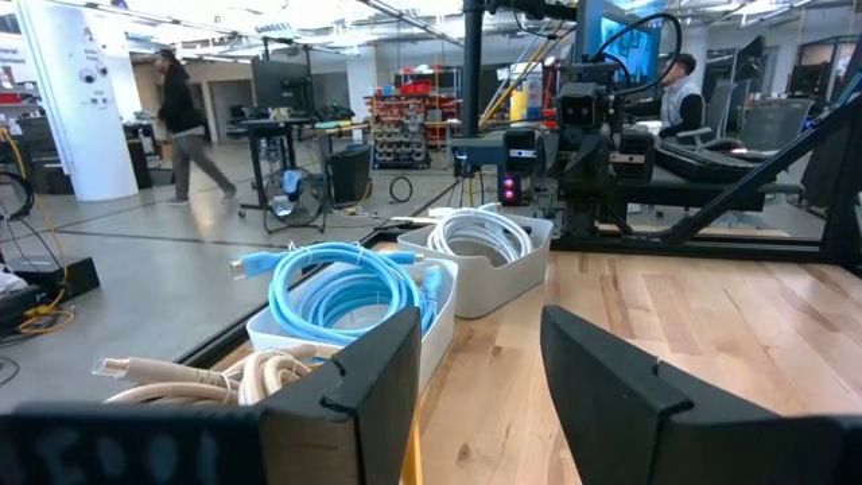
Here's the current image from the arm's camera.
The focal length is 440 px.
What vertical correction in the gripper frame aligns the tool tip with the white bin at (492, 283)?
Down 4.7 inches.
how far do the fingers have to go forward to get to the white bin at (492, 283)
Around 11.1 inches.
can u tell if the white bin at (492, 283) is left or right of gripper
Right.
